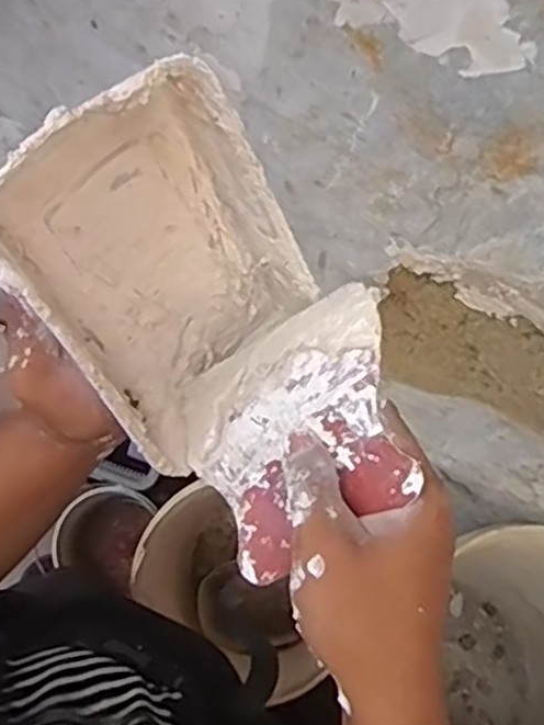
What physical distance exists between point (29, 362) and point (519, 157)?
0.274 metres

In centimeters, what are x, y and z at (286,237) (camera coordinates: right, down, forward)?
(0.6, -5.7, 34.2)

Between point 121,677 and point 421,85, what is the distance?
0.372 m

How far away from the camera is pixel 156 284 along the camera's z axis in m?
0.354

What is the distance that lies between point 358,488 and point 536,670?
3.334 ft

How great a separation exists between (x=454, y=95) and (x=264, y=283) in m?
0.136

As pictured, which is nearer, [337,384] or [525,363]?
[337,384]

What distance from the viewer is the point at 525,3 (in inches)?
12.76

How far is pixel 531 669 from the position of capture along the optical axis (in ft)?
3.883

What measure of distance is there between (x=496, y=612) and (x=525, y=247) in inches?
35.35

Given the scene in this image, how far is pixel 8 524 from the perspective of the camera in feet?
1.272

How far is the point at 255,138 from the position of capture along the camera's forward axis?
50.3 centimetres

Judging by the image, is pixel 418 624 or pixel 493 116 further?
pixel 493 116

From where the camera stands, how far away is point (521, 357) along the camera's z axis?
0.614 m

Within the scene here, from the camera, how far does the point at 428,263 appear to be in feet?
1.782

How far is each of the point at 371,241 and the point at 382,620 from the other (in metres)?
0.316

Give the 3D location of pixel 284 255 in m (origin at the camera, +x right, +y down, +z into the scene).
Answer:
(0.006, -0.050, 0.347)

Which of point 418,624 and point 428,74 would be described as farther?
point 428,74

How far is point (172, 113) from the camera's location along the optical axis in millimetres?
321

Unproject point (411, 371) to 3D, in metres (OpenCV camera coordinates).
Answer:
(0.134, 0.008, 0.737)

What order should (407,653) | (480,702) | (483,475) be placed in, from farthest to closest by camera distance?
(480,702), (483,475), (407,653)

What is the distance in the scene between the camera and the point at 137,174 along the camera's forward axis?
325 millimetres

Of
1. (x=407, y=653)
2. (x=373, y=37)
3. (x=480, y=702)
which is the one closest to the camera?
(x=407, y=653)
